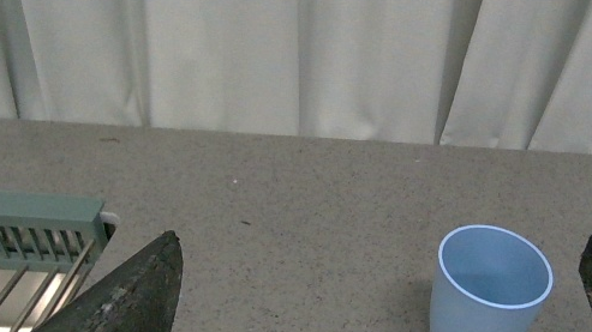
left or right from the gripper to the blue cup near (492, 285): Right
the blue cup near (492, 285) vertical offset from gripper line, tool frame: Down 21 centimetres
